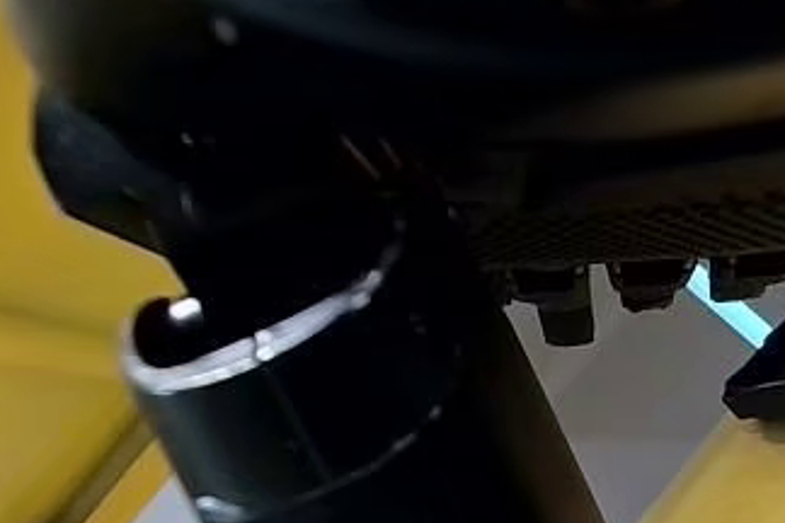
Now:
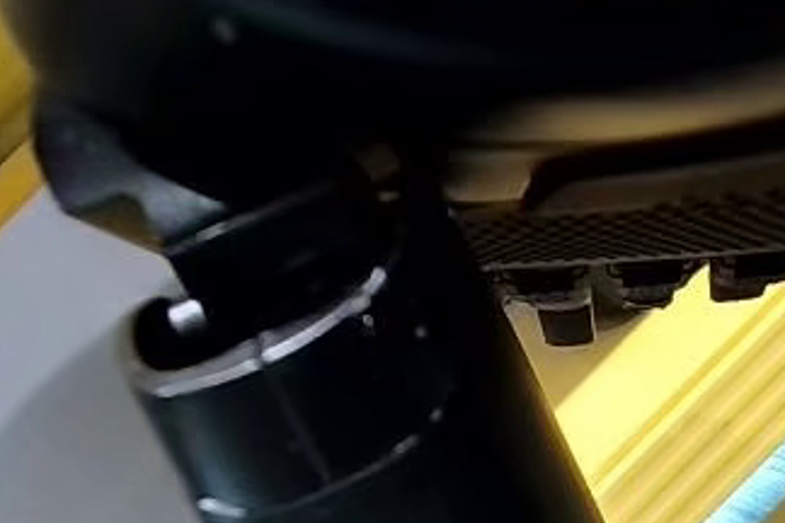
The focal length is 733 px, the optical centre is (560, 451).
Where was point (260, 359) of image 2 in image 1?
on the gripper
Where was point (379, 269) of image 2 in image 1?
on the gripper
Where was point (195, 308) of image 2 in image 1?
on the gripper
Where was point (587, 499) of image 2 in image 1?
on the gripper
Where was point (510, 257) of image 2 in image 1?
on the gripper
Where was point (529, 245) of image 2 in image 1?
on the gripper
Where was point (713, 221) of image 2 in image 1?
on the gripper
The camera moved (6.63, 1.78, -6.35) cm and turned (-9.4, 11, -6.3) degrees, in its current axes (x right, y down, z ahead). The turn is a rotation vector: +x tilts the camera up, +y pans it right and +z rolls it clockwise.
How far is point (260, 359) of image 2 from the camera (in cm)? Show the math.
Match in image 1: it moves with the camera, so can't triangulate
Depth ≈ 5.1 cm
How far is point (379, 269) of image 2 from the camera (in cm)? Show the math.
Match in image 1: it moves with the camera, so can't triangulate
Depth ≈ 5.2 cm
